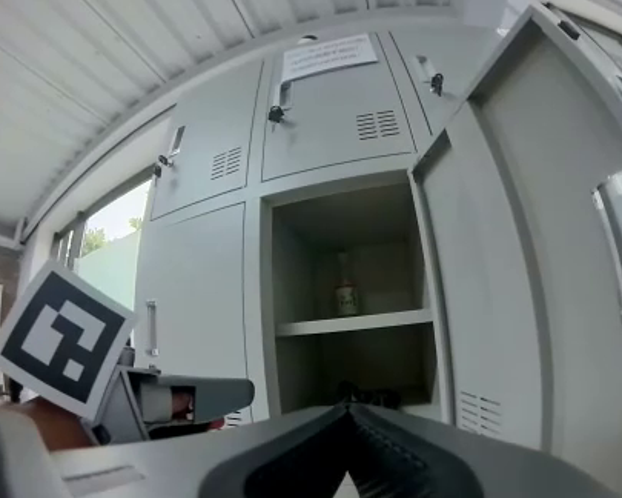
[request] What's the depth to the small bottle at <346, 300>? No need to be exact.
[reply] 0.63 meters.
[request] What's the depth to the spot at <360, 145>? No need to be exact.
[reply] 0.37 meters.
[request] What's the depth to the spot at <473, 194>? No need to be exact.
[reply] 0.20 meters.
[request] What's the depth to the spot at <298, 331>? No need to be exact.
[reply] 0.37 meters.
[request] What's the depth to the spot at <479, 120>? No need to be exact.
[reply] 0.18 meters.
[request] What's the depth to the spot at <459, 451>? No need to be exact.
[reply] 0.04 meters.
